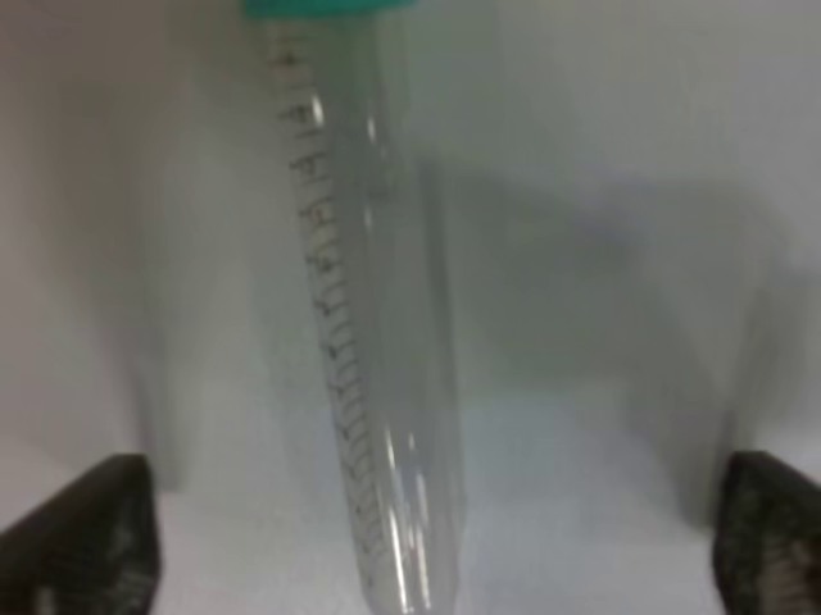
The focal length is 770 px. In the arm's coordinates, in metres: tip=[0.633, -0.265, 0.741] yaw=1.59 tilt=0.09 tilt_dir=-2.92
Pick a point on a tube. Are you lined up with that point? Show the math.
Tube: pixel (373, 360)
Going straight down, the gripper lands at: (436, 489)
Gap right in the image ≈ -0.010 m
Gap up in the image ≈ 0.023 m
Image right, in the arm's axes = (cos(yaw), sin(yaw)) = (cos(1.59), sin(1.59)) = (-0.019, 1.000)
Image up, in the arm's axes = (-sin(yaw), cos(yaw)) = (-1.000, -0.019)
Move = gap right × image right + gap up × image up = -0.010 × (-0.019, 1.000) + 0.023 × (-1.000, -0.019) = (-0.023, -0.010) m
Target = tip + move = (0.633, -0.265) + (-0.023, -0.010) = (0.610, -0.275) m
Length of the move = √((-0.023)² + (-0.010)²) = 0.025 m
Lined up (within 0.02 m)? 0.025 ≥ 0.02, so no
